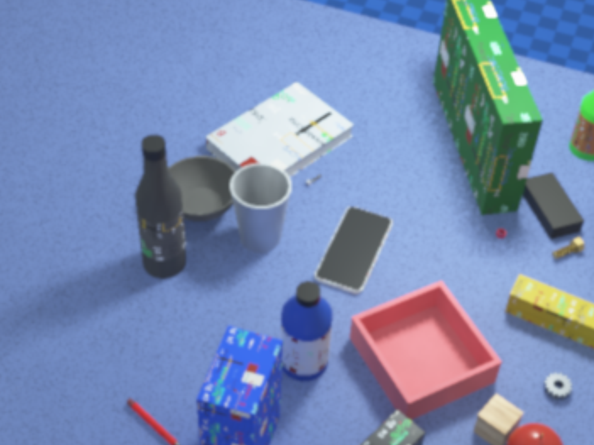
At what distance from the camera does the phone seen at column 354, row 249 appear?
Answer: Approximately 1.53 metres.
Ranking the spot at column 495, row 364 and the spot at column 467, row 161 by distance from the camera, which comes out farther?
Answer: The spot at column 467, row 161.
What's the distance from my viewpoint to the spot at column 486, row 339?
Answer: Approximately 1.45 metres.
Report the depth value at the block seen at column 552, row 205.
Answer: Approximately 1.57 metres.
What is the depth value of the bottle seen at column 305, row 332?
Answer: Approximately 1.32 metres.
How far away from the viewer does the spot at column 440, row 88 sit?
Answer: Approximately 1.73 metres.
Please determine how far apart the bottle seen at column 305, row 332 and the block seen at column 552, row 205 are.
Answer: Approximately 0.47 metres.
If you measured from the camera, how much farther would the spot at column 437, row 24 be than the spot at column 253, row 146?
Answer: Approximately 1.29 metres.
